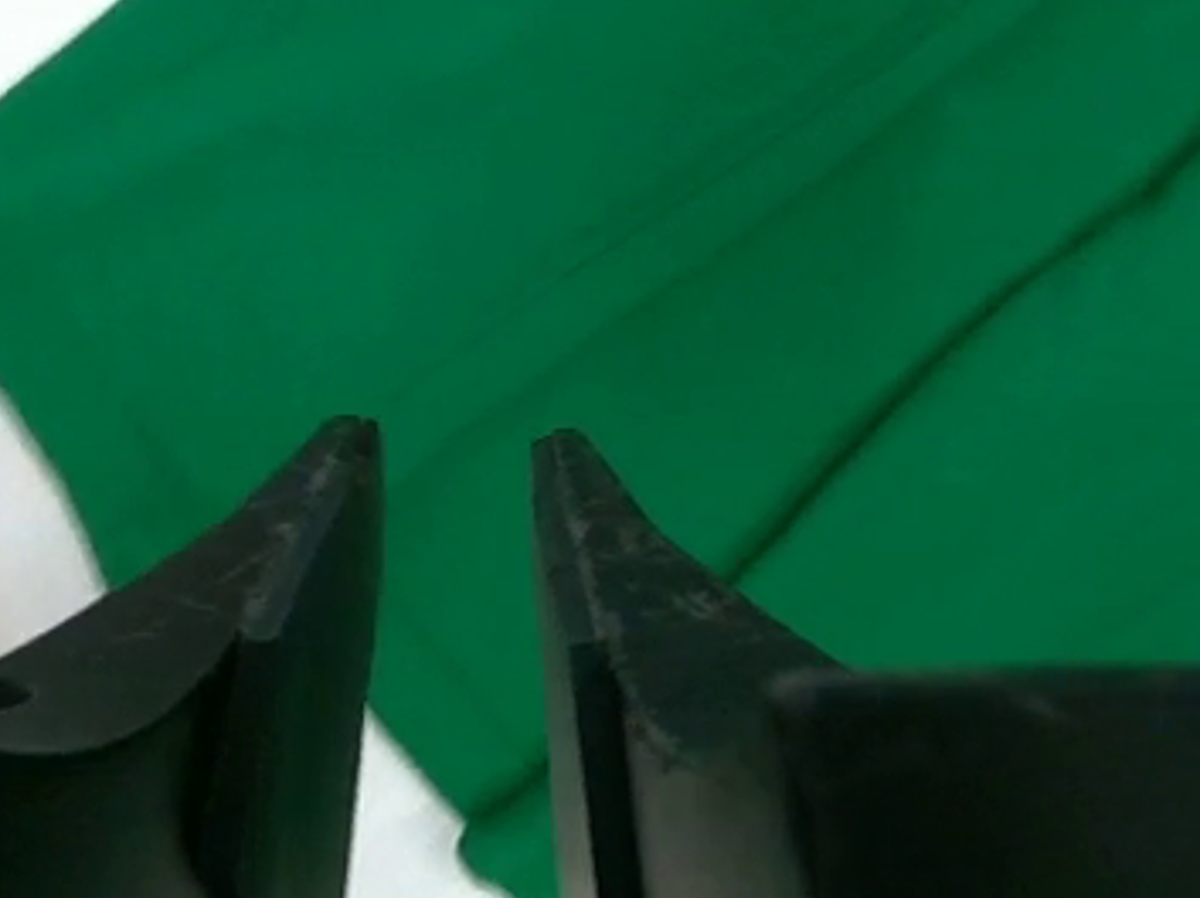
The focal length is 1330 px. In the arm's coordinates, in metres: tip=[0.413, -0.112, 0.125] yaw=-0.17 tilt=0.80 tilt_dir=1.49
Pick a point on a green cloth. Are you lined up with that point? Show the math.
Green cloth: pixel (922, 42)
Where the gripper would land if lowered straight down: (524, 334)
Error right in the image ≈ 0.073 m
Error up in the image ≈ 0.054 m
Image right, in the arm's axes = (cos(yaw), sin(yaw)) = (cos(-0.17), sin(-0.17)) = (0.986, -0.169)
Image up, in the arm's axes = (-sin(yaw), cos(yaw)) = (0.169, 0.986)
Move = error right * image right + error up * image up = 0.073 * (0.986, -0.169) + 0.054 * (0.169, 0.986) = (0.081, 0.041) m
Target = tip + move = (0.413, -0.112) + (0.081, 0.041) = (0.494, -0.071) m
Distance to move = sqrt(0.081^2 + 0.041^2) = 0.091 m
Lined up (within 0.02 m)? 0.091 >= 0.02, so no
